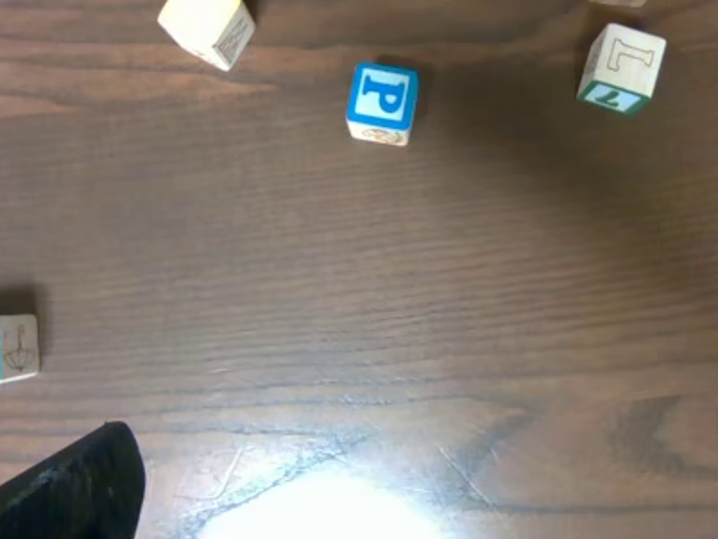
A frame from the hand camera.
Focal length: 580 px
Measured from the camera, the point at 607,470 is 28.7 cm away.
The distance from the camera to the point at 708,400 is 28.5 cm.
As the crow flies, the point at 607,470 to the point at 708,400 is 6.4 cm.
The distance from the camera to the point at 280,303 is 30.2 cm.
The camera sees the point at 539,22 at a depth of 30.0 cm.
